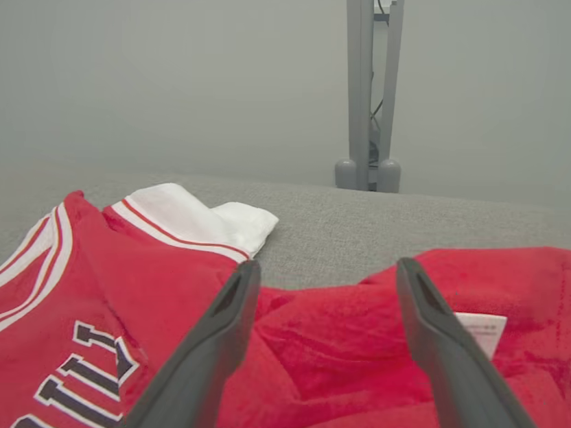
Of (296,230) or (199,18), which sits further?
(199,18)

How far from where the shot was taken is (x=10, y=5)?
0.577 metres

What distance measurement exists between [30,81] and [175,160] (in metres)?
0.279

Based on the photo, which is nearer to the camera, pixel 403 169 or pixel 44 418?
pixel 44 418

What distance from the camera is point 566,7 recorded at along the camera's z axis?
37.1 cm

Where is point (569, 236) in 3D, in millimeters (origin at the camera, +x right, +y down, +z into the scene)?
(220, 16, 236)

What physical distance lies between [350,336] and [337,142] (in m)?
0.468

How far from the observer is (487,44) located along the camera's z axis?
1.387ft

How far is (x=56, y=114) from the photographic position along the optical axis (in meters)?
0.689

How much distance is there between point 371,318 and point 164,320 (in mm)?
113

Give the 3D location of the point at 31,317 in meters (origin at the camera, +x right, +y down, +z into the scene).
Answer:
(-0.151, 0.062, 0.210)

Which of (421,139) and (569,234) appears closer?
(569,234)

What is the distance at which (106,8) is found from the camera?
542mm

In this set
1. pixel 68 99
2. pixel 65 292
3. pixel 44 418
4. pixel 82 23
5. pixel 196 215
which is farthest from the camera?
pixel 68 99

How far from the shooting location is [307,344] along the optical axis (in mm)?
140

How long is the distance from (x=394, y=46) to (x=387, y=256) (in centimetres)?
35.4

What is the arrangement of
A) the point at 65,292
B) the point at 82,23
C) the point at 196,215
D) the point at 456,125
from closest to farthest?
the point at 65,292, the point at 196,215, the point at 456,125, the point at 82,23

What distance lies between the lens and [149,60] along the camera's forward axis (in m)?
0.573

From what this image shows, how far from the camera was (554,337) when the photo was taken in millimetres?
146

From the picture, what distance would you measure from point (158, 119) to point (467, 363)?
658 mm

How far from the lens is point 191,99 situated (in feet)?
1.947

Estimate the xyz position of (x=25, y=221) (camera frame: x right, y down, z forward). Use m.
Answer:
(-0.234, 0.007, 0.326)

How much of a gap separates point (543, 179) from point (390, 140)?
0.253m
